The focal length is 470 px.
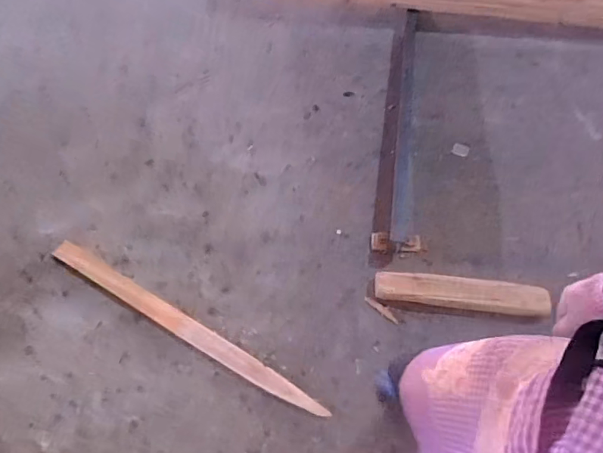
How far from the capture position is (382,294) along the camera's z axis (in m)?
1.34

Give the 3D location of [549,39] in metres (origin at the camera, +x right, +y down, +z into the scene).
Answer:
(0.988, -0.744, 1.855)

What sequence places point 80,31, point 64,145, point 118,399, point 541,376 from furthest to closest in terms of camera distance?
point 80,31
point 64,145
point 118,399
point 541,376

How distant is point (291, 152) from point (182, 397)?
84.6 cm

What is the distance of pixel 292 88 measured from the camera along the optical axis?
170.4 cm

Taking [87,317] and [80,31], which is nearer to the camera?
[87,317]

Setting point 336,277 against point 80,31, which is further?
point 80,31

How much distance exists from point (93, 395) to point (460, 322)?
101.6 centimetres

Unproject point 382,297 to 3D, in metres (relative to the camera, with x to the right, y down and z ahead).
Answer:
(0.235, 0.204, 1.344)

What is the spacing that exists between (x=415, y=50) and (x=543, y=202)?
0.74 metres

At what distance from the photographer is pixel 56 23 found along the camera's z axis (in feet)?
5.79

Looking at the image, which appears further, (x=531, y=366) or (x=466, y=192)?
(x=466, y=192)

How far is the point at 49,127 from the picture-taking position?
156.3 centimetres

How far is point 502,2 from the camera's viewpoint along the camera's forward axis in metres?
1.79

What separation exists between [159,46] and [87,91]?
1.035 ft

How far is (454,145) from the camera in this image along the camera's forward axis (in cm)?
163.8

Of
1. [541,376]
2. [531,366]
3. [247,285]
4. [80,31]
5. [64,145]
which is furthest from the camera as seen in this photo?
[80,31]

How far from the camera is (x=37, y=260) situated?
4.508ft

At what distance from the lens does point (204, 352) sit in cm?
125.4

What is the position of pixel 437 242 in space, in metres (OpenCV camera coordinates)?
(0.416, 0.050, 1.423)

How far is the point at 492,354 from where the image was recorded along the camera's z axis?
23.82 inches

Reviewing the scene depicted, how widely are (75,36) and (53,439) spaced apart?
4.478 ft

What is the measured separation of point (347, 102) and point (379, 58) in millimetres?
232
